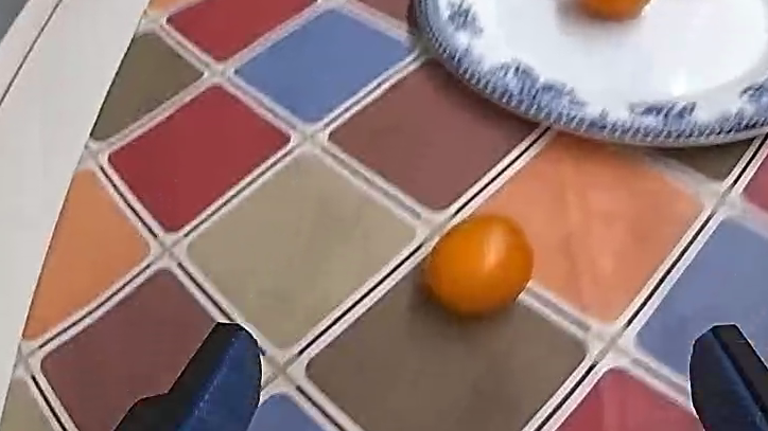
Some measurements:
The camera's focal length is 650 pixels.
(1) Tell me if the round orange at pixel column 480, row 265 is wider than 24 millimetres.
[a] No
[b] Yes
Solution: [b]
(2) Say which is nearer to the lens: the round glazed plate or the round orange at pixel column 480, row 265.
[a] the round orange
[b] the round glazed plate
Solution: [a]
